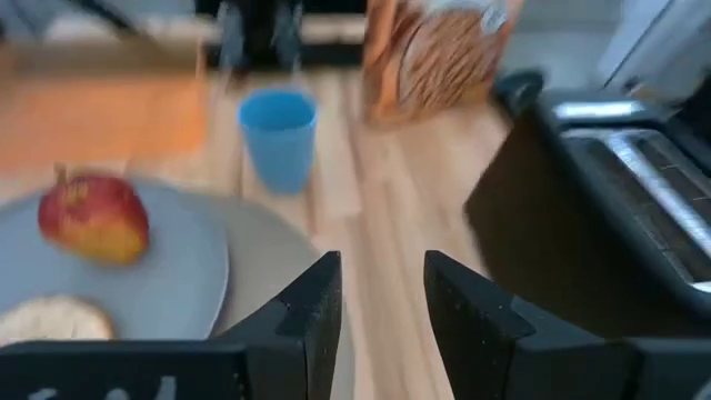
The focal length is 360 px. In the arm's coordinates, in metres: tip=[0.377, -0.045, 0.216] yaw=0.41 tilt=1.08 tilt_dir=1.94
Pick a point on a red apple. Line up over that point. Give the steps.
Red apple: at (92, 220)
Going straight down, the gripper lands: below the picture
Offset right in the picture ~ -0.209 m
Offset up in the picture ~ 0.120 m
Picture right, in the arm's axes = (cos(yaw), sin(yaw)) = (cos(0.41), sin(0.41)) = (0.917, 0.399)
Picture up, in the arm's axes = (-sin(yaw), cos(yaw)) = (-0.399, 0.917)
Move = offset right * picture right + offset up * picture up = -0.209 * (0.917, 0.399) + 0.120 * (-0.399, 0.917) = (-0.240, 0.027) m
Target = tip + move = (0.377, -0.045) + (-0.240, 0.027) = (0.137, -0.018) m
Length of the move = sqrt((-0.240)**2 + 0.027**2) = 0.242 m
Lined up before the move (within 0.02 m)? 0.242 >= 0.02, so no
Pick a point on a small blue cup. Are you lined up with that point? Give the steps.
Small blue cup: at (278, 110)
Going straight down, the gripper lands: below the picture
Offset right in the picture ~ -0.081 m
Offset up in the picture ~ 0.268 m
Picture right, in the arm's axes = (cos(yaw), sin(yaw)) = (cos(0.41), sin(0.41)) = (0.917, 0.399)
Picture up, in the arm's axes = (-sin(yaw), cos(yaw)) = (-0.399, 0.917)
Move = offset right * picture right + offset up * picture up = -0.081 * (0.917, 0.399) + 0.268 * (-0.399, 0.917) = (-0.181, 0.213) m
Target = tip + move = (0.377, -0.045) + (-0.181, 0.213) = (0.196, 0.168) m
Length of the move = sqrt((-0.181)**2 + 0.213**2) = 0.280 m
Lined up (within 0.02 m)? 0.280 >= 0.02, so no
